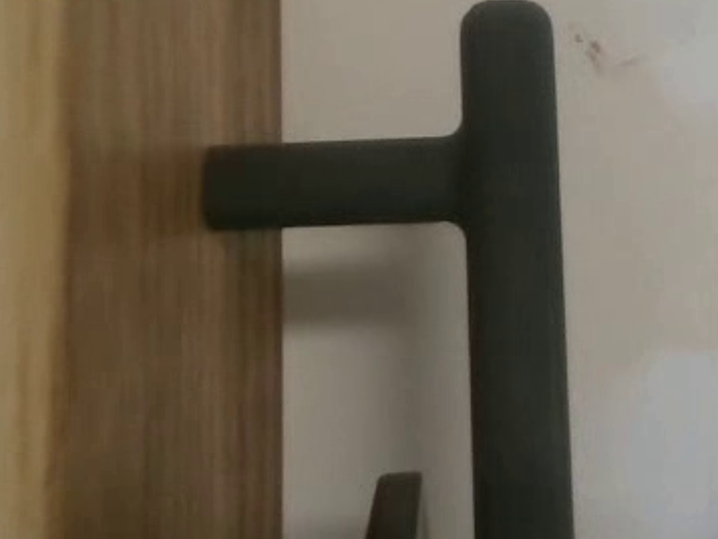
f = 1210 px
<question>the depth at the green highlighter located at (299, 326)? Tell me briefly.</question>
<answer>There isn't a green highlighter in this view.</answer>
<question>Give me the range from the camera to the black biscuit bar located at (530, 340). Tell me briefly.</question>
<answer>I can't spot any black biscuit bar.</answer>
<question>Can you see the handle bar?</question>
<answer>yes</answer>
